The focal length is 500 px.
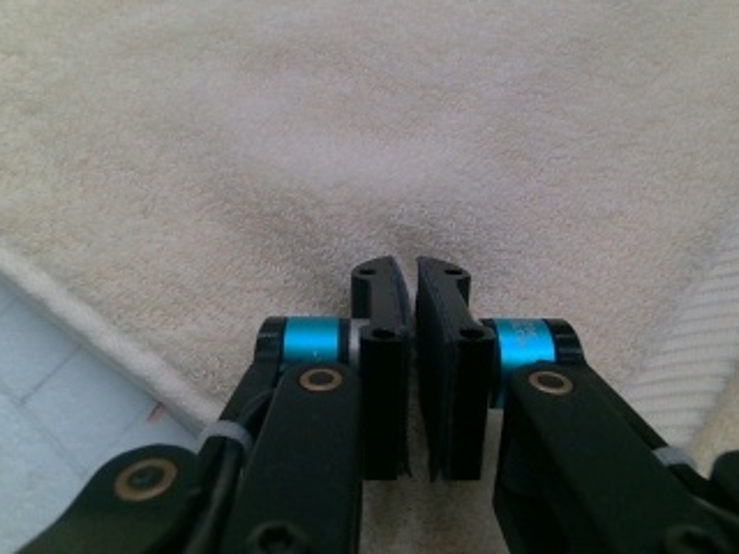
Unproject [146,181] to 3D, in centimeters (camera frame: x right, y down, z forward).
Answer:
(-6.3, -2.7, 14.1)

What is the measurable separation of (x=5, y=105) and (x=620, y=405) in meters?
0.19

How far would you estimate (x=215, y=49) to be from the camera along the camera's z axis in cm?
16.6

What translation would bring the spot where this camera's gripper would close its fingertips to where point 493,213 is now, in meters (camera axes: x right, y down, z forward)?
(0.025, -0.024, 0.016)

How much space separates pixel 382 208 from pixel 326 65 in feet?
0.22

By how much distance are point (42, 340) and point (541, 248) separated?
12.2 cm

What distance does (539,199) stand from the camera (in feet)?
0.45

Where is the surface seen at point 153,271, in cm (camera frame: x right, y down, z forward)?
(-5.6, -0.1, 12.8)

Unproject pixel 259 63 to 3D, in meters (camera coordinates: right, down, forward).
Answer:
(-0.036, -0.070, 0.163)

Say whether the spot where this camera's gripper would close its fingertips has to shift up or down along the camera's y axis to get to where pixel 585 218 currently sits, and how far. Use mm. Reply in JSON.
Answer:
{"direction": "up", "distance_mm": 22}

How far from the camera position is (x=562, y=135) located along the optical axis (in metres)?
0.15

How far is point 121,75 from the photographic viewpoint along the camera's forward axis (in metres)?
0.16

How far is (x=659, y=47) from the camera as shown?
16.6 cm

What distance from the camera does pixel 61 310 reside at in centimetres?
12.2

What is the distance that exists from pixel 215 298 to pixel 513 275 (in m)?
0.07

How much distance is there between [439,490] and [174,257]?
0.09m

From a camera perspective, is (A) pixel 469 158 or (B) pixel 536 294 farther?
(A) pixel 469 158

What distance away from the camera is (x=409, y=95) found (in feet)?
0.51

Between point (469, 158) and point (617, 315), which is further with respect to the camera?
point (469, 158)

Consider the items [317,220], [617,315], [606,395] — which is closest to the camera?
[606,395]

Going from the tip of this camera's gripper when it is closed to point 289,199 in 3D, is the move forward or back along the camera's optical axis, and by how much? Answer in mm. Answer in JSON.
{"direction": "forward", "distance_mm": 24}

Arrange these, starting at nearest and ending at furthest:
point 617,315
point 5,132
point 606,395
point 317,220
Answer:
point 606,395 < point 617,315 < point 317,220 < point 5,132

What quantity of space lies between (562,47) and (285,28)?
0.09 m

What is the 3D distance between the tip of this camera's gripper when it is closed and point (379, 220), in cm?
2.4

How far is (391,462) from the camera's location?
0.262 ft

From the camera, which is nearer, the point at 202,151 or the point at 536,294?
the point at 536,294

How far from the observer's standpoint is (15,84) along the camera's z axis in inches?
6.25
